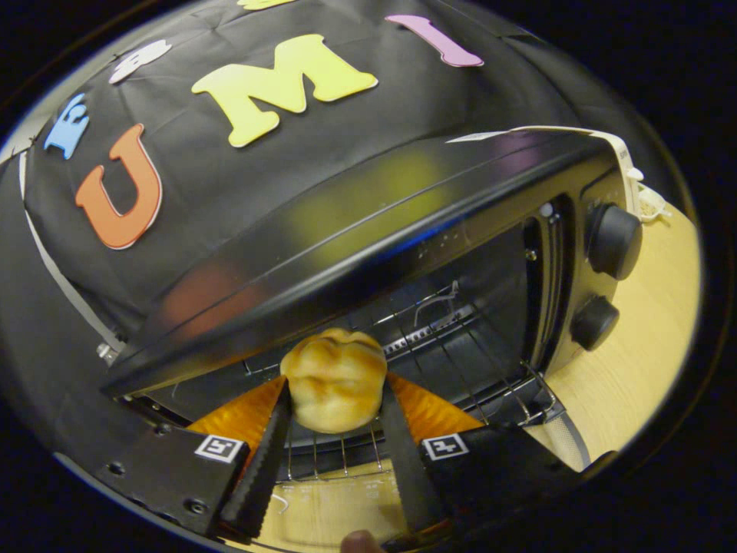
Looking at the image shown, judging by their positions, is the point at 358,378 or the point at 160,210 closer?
the point at 358,378

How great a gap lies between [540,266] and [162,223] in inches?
23.11

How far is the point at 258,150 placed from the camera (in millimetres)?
372

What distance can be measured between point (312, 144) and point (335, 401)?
460 millimetres

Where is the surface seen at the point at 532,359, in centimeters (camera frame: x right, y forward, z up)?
(10.5, 11.9, -5.7)

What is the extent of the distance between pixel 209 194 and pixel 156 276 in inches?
9.98

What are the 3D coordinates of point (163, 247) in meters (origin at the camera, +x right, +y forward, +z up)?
(-0.431, 0.386, 0.075)

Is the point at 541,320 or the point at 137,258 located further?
the point at 137,258

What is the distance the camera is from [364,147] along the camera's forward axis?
0.406m

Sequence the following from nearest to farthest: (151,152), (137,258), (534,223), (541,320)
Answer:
(534,223)
(541,320)
(151,152)
(137,258)

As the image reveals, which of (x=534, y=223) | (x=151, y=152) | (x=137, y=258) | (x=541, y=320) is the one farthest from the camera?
(x=137, y=258)

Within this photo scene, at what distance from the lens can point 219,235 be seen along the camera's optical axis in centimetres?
40.8

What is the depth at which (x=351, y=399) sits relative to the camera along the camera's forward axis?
0.359ft

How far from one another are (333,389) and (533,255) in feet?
0.387

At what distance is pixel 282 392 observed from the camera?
0.114 metres

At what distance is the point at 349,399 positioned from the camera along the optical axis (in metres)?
0.109

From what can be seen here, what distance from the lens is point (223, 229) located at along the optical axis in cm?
40.6

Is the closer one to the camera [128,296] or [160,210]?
[160,210]

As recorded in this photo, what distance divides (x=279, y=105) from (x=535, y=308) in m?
0.534

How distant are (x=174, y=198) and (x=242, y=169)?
16.4 centimetres

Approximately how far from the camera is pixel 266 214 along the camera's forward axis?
41.5 centimetres

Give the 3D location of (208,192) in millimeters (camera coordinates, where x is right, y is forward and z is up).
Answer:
(-302, 376, 192)

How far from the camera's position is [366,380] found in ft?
0.391
